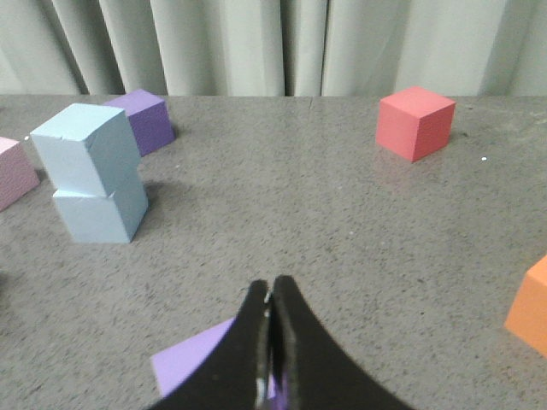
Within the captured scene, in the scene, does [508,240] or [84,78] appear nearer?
[508,240]

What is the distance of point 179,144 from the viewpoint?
57.2cm

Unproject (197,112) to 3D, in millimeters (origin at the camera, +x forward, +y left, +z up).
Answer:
(641, 112, 126)

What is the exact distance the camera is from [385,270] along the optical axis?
14.88 inches

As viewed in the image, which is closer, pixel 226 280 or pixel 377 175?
pixel 226 280

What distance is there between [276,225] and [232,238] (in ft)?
0.153

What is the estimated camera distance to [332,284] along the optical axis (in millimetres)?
370

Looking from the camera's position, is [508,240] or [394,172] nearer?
[508,240]

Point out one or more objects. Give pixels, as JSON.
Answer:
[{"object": "lilac cube", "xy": [197, 363]}]

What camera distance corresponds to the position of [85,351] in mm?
336

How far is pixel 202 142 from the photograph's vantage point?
1.882ft

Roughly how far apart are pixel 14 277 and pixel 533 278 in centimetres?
43.7

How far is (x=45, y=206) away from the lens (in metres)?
0.484

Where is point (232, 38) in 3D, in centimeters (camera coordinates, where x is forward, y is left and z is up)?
(64.0, 5.7, 23.7)

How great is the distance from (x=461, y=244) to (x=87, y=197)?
351 mm

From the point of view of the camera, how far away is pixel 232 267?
392mm

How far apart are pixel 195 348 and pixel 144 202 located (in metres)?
0.234

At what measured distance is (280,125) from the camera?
0.594m
